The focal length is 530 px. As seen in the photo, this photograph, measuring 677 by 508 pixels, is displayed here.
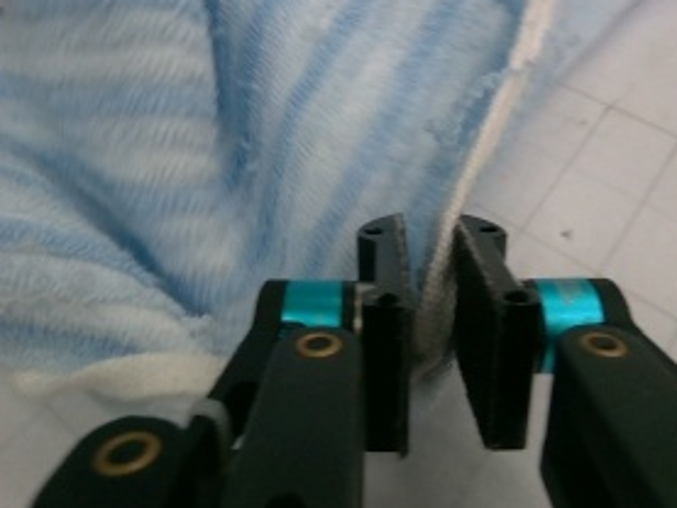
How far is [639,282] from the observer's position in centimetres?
11.3

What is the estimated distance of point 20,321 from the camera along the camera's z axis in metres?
0.106

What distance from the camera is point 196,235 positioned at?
0.117m

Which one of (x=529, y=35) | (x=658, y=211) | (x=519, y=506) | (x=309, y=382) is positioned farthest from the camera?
(x=529, y=35)

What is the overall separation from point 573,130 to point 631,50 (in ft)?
0.119

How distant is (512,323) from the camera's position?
7.3 cm

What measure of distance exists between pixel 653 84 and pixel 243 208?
0.115 m

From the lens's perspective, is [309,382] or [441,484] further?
[441,484]

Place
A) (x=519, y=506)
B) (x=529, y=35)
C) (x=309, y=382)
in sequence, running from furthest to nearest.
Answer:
1. (x=529, y=35)
2. (x=519, y=506)
3. (x=309, y=382)

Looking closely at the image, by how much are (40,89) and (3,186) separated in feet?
0.126

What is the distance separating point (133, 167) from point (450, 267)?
0.082m

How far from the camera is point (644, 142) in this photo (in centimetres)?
13.1

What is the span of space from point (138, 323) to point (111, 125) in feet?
0.204

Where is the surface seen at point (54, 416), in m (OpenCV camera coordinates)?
(-0.052, 0.030, 0.100)

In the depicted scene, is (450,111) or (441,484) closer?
(441,484)

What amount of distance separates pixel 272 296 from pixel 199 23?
0.365 feet

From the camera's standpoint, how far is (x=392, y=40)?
0.487 ft

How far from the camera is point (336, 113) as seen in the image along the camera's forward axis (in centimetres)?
13.1

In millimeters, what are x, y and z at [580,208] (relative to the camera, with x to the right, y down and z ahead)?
(58, -11, 124)

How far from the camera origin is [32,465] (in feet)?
0.356

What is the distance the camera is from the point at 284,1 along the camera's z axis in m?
0.157

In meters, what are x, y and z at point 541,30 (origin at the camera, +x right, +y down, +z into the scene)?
(0.056, -0.062, 0.142)

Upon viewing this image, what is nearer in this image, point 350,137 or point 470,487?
point 470,487
